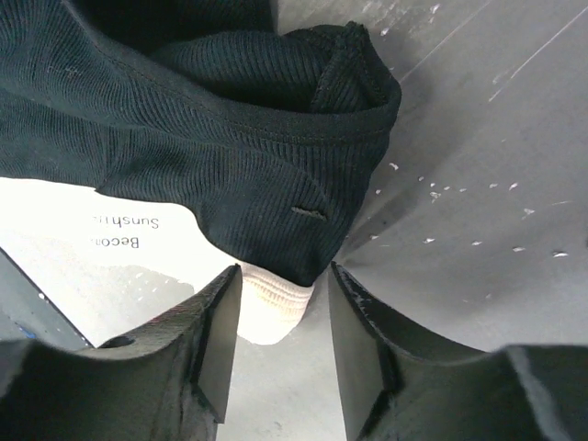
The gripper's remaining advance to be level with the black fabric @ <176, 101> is 2.5 centimeters.
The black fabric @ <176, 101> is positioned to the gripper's left.
